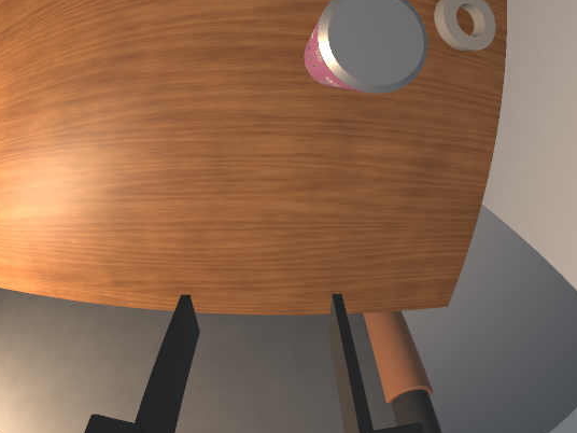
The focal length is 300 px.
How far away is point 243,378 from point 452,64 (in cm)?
57.4

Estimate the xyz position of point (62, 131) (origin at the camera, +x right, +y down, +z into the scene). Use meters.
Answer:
(-0.247, -0.095, 0.254)

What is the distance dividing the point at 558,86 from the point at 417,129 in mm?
489

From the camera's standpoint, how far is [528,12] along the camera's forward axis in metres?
0.42

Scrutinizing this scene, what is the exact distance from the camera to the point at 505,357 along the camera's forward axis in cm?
138.6

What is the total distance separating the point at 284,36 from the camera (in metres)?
0.23

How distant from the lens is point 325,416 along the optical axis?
424mm

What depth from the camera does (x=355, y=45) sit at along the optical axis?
0.12 metres

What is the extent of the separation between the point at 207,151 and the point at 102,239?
0.18m

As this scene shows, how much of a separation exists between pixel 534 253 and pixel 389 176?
129.8cm

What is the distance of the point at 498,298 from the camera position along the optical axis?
3.782ft

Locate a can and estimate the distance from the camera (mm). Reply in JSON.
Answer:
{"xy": [367, 42], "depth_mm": 114}

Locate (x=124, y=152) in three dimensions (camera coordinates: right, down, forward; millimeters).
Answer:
(-166, -66, 268)

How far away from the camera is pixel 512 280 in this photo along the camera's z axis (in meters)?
1.11

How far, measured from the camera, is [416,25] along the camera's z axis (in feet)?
0.36
